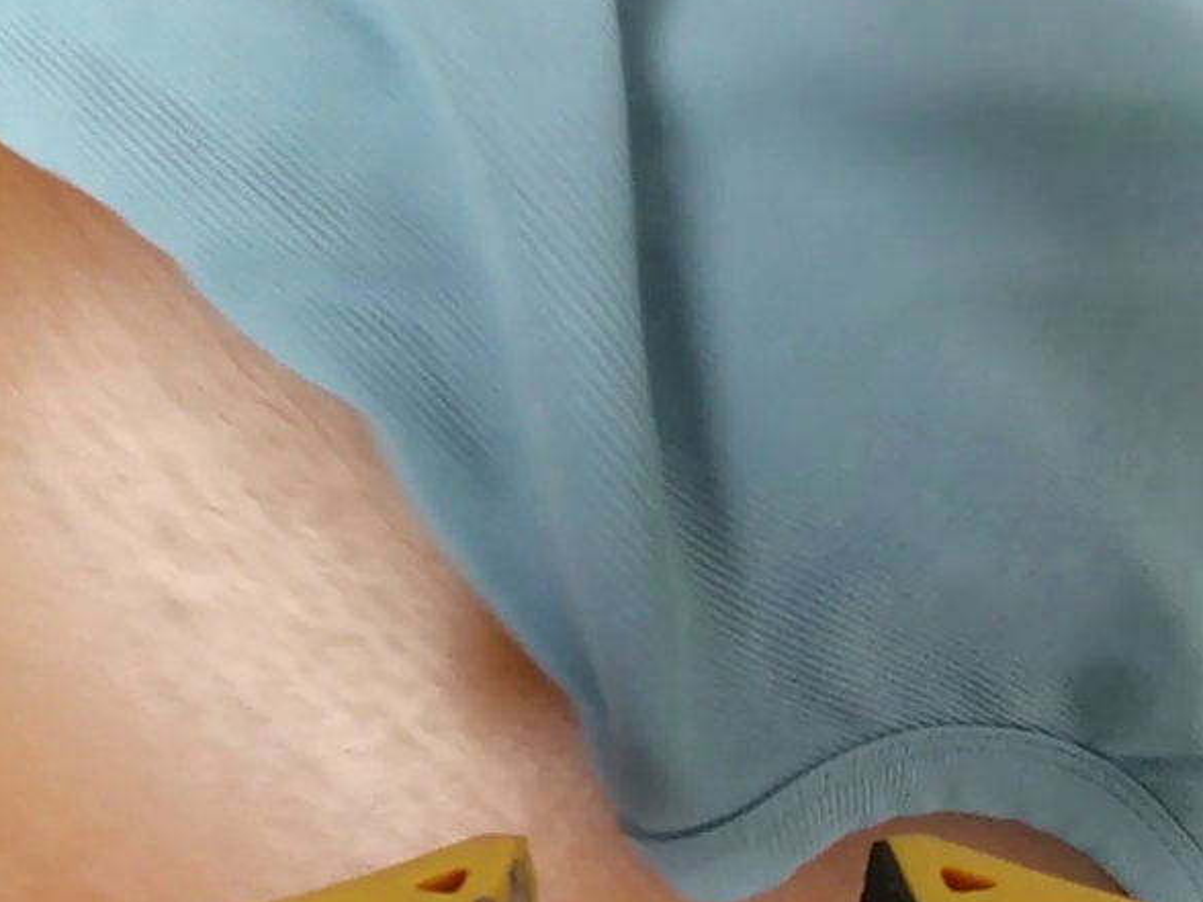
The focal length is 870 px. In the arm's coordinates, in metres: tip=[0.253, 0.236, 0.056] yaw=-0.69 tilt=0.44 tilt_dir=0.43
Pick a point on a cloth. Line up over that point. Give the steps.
Cloth: pixel (862, 207)
Going straight down, the gripper lands at: (689, 709)
Offset right in the picture ≈ 0.029 m
Offset up in the picture ≈ 0.078 m
Picture right, in the arm's axes = (cos(yaw), sin(yaw)) = (cos(-0.69), sin(-0.69)) = (0.771, -0.637)
Picture up, in the arm's axes = (-sin(yaw), cos(yaw)) = (0.637, 0.771)
Move = offset right × picture right + offset up × picture up = 0.029 × (0.771, -0.637) + 0.078 × (0.637, 0.771) = (0.072, 0.042) m
Goal = tip + move = (0.253, 0.236) + (0.072, 0.042) = (0.325, 0.278) m
Distance to move = √(0.072² + 0.042²) = 0.083 m
Lined up already (within 0.02 m)? 0.083 ≥ 0.02, so no
